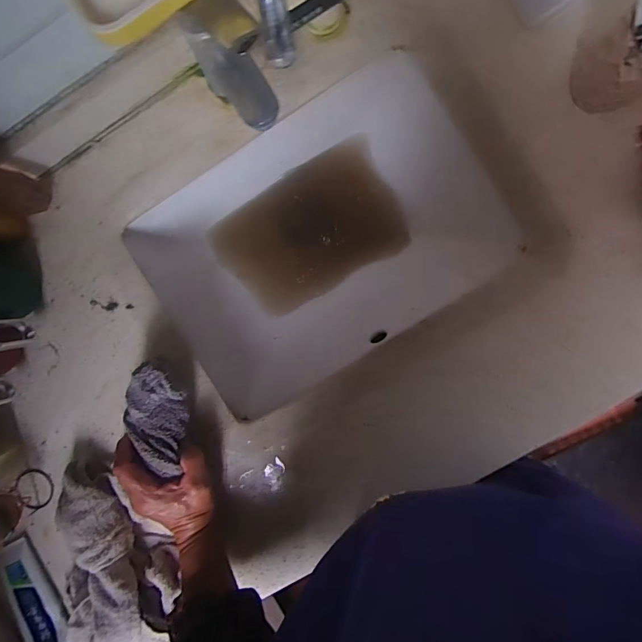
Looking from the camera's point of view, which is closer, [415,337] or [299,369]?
[415,337]

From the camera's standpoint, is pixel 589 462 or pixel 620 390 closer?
pixel 620 390

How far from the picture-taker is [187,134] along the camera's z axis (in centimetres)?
46.3

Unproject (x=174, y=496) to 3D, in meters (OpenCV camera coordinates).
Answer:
(-0.154, 0.183, 0.422)

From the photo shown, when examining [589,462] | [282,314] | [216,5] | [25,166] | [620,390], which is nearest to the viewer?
[216,5]

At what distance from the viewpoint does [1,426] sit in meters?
0.449

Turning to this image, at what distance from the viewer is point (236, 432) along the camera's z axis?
491 mm

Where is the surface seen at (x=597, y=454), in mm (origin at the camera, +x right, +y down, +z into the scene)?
(775, 375, 1222)

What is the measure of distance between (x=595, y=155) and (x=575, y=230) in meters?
0.082

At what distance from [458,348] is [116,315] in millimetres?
404

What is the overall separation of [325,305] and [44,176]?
391mm

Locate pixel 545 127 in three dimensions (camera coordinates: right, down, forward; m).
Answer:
(0.244, -0.212, 0.457)

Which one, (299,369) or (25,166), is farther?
(299,369)

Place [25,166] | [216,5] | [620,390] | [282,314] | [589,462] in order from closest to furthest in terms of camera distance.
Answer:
[216,5] < [25,166] < [620,390] < [282,314] < [589,462]

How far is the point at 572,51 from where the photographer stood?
451 millimetres

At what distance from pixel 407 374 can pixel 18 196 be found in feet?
1.557

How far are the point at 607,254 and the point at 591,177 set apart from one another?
0.084 metres

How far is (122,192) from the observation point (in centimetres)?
46.5

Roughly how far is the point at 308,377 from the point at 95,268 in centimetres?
30.4

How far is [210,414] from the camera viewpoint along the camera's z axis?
0.478 meters

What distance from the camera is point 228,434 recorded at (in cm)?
48.7

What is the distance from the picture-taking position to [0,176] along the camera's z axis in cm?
39.3

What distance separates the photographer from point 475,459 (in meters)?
0.476
